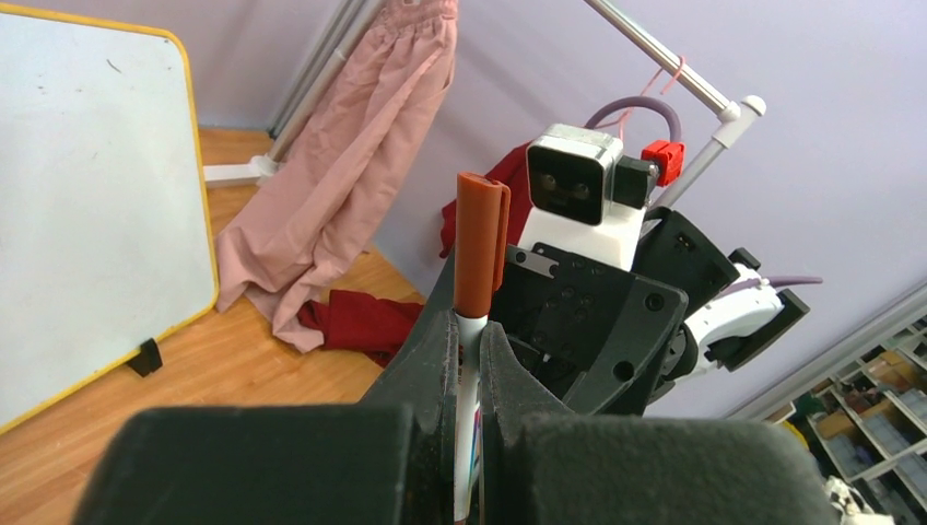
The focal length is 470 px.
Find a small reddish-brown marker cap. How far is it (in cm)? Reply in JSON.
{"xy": [484, 197], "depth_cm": 12.0}
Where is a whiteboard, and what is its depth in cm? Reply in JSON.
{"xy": [107, 265], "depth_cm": 38.8}
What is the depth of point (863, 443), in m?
4.387
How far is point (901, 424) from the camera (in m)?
4.166
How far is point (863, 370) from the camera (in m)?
5.067
